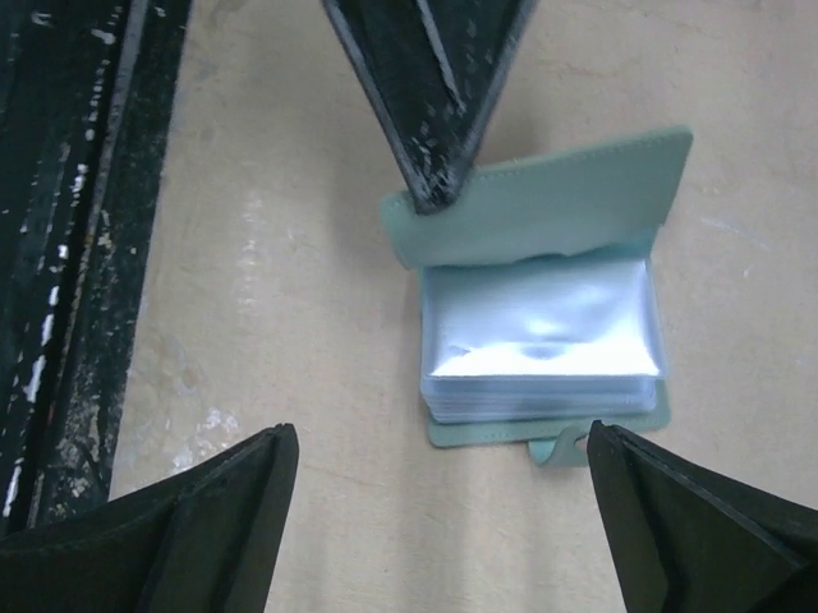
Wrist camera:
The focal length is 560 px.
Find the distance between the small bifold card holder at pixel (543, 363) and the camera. 22.0cm
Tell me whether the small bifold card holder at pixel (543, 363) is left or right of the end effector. right
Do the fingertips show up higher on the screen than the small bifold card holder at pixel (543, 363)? no
